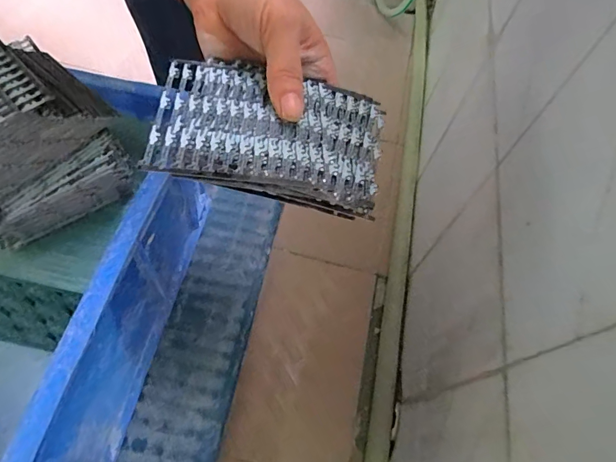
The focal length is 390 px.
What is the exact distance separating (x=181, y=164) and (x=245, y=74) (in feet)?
0.272

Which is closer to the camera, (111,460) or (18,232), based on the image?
(18,232)

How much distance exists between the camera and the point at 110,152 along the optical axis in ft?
0.962

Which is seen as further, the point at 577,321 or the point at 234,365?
the point at 234,365

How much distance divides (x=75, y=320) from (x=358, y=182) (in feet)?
0.668

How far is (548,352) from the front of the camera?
0.805 ft

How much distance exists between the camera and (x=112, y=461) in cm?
35.6

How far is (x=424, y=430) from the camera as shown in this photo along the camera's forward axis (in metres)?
0.425

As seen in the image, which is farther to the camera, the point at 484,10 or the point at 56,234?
the point at 484,10

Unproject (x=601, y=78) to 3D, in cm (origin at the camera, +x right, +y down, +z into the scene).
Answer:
(19.9, -10.3, 26.2)

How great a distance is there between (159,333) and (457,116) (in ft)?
1.606

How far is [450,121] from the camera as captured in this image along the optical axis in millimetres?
588

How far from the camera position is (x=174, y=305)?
438 mm

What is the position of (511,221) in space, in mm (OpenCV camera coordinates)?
(179, -9, 341)

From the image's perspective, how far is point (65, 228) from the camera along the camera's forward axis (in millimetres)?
330

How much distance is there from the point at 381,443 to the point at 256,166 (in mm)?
455

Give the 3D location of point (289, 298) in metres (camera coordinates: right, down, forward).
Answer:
(-0.029, 0.104, 0.602)

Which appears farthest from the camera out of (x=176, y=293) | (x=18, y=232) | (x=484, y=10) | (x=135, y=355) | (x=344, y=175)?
(x=484, y=10)

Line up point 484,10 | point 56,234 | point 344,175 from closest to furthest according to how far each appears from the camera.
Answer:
point 344,175
point 56,234
point 484,10

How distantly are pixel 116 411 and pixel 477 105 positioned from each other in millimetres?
523

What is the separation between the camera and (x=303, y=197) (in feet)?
0.667

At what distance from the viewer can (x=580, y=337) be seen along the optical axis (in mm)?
226

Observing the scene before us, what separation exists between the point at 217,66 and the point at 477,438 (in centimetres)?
33.3
